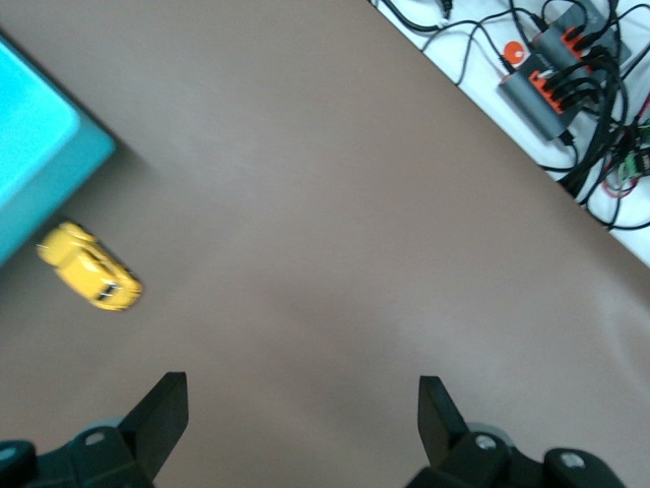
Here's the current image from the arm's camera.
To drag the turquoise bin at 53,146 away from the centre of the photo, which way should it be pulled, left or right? left
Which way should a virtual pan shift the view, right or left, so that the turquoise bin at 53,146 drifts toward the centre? left
